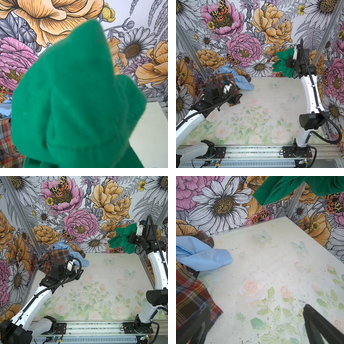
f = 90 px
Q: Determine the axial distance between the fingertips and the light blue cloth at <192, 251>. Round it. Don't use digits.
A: Twenty-five centimetres.
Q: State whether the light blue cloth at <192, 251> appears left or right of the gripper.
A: Left.
